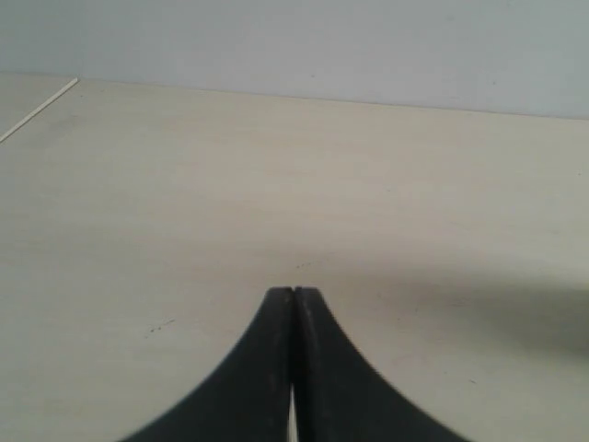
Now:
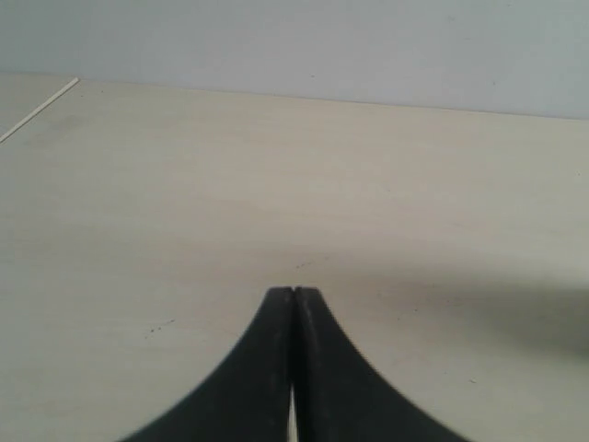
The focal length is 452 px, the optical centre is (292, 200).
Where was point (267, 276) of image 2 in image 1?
[267, 276]
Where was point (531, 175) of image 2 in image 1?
[531, 175]
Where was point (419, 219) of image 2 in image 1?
[419, 219]
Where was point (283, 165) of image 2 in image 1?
[283, 165]
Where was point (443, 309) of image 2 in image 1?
[443, 309]
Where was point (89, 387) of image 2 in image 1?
[89, 387]
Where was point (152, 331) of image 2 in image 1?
[151, 331]
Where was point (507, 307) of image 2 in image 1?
[507, 307]
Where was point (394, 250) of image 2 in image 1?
[394, 251]
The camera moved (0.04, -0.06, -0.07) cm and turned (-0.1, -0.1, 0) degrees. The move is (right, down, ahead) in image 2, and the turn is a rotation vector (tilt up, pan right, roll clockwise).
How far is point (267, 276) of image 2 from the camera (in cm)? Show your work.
Match in image 1: (267, 276)
Lens distortion: small
Without the rotation = (267, 276) rotated by (0.1, 0.1, 0) degrees = (268, 275)
Parallax in x = 268 - 267 = 1 px, too small to triangulate
Depth ≈ 37.0 cm
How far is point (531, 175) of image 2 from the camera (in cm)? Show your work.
Match in image 1: (531, 175)
Lens distortion: small
Without the rotation = (531, 175) rotated by (0.1, 0.1, 0) degrees = (532, 174)
Parallax in x = 532 - 531 = 1 px, too small to triangulate
Depth ≈ 51.9 cm
